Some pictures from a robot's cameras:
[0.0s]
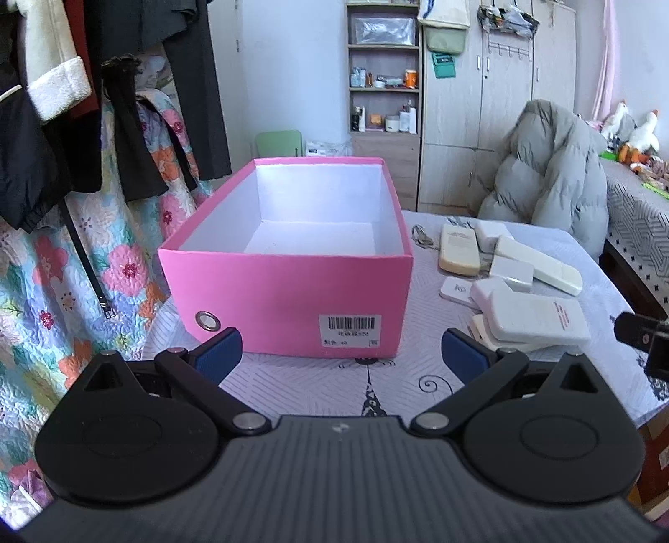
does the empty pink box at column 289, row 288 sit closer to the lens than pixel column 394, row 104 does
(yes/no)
yes

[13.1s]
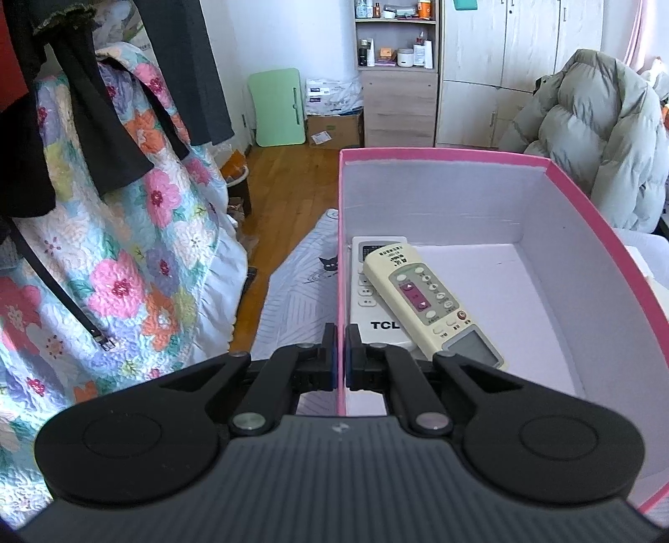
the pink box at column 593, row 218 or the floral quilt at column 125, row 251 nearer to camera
the pink box

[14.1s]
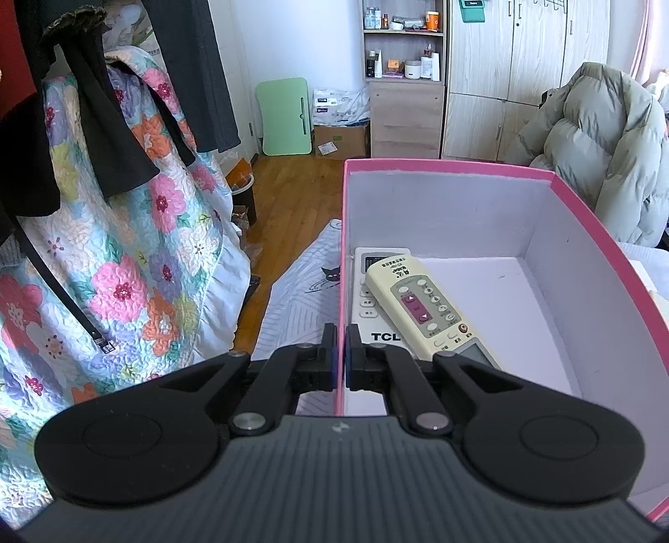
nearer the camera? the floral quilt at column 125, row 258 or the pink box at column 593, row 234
the pink box

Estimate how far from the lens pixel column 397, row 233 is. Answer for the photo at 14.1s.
0.30 m

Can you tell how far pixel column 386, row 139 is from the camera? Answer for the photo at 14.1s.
1.86 m

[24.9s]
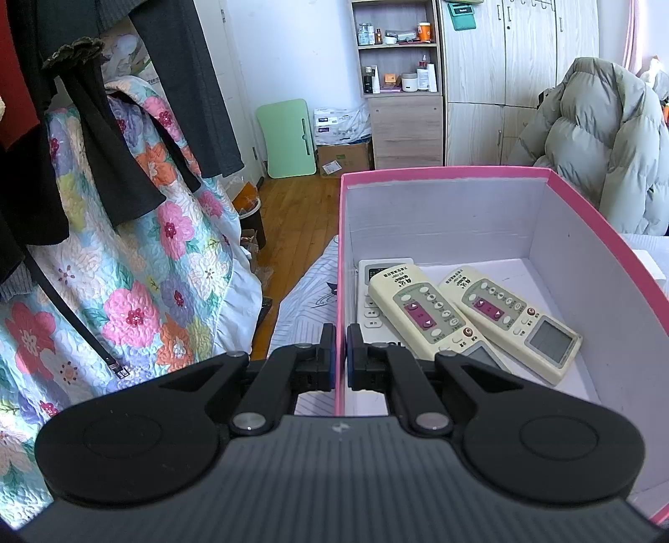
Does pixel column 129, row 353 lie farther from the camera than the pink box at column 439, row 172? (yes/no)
yes

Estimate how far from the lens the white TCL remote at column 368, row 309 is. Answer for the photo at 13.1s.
0.24 m

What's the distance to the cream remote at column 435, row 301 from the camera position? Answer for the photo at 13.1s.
0.23 m

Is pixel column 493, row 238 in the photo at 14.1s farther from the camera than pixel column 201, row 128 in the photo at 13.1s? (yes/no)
no

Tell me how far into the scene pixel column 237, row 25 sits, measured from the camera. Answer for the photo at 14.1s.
1.62 m

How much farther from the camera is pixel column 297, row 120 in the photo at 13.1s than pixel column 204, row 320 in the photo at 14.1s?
1.21 m

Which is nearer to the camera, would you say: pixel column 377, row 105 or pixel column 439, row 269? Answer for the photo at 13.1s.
pixel column 439, row 269

